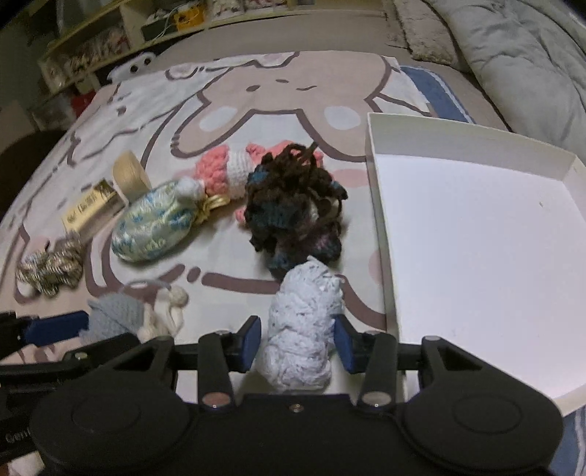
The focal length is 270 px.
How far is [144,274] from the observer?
210 millimetres

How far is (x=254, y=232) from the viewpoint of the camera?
184 mm

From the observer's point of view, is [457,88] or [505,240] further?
[457,88]

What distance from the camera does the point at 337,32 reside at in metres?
0.59

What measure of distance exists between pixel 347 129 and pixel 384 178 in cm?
9.5

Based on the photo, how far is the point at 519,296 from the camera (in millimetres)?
172

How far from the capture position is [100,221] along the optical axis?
0.24m

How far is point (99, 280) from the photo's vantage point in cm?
20.7

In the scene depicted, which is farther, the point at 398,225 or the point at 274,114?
the point at 274,114

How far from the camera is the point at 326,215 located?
18.4 centimetres

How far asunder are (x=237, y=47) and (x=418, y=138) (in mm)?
588

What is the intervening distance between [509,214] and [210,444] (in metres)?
0.30

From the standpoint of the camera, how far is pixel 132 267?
0.701ft

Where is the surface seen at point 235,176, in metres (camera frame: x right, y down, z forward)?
(-0.055, -0.066, 0.220)

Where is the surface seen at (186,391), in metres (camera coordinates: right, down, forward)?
(-0.075, 0.092, 0.154)

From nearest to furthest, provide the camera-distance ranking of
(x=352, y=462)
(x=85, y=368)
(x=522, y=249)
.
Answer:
(x=352, y=462), (x=85, y=368), (x=522, y=249)

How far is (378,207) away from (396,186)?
0.06m
